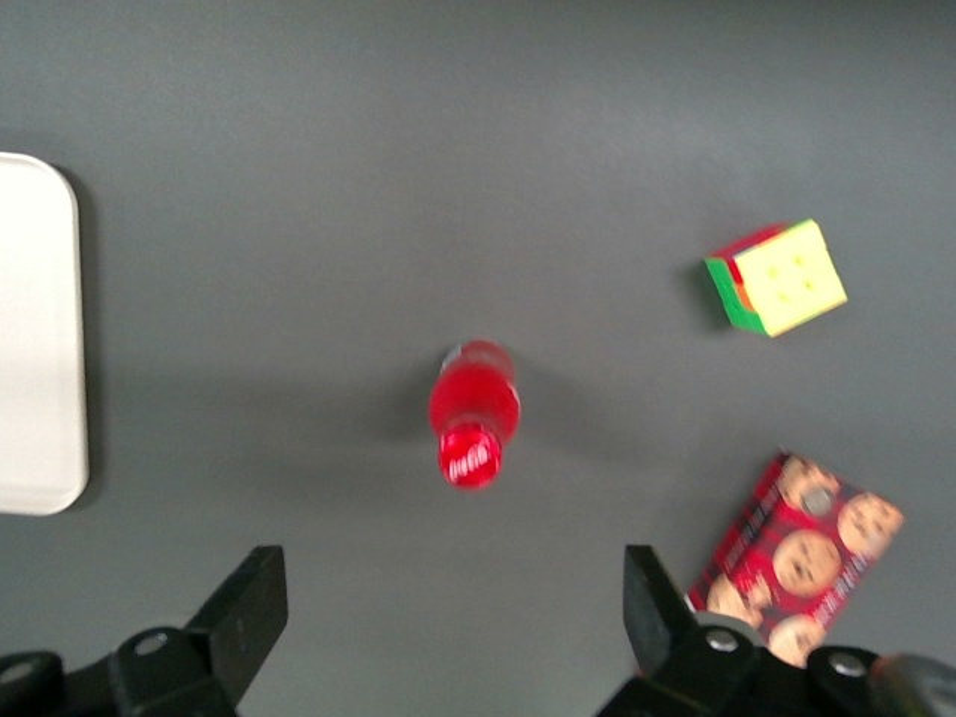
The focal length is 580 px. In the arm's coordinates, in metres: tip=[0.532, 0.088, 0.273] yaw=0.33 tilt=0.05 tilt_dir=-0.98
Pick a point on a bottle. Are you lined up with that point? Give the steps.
Bottle: pixel (472, 407)
Where the gripper would land: (461, 432)
Gap right in the image ~ 0.004 m
Gap up in the image ~ 0.004 m
Image right, in the arm's axes = (cos(yaw), sin(yaw)) = (cos(0.33), sin(0.33)) = (0.946, 0.324)
Image up, in the arm's axes = (-sin(yaw), cos(yaw)) = (-0.324, 0.946)
Move = gap right * image right + gap up * image up = 0.004 * (0.946, 0.324) + 0.004 * (-0.324, 0.946) = (0.002, 0.005) m
New position = tip + move = (0.532, 0.088) + (0.002, 0.005) = (0.534, 0.093) m
Distance to move = sqrt(0.002**2 + 0.005**2) = 0.005 m
Lined up (within 0.02 m)? 0.005 < 0.02, so yes
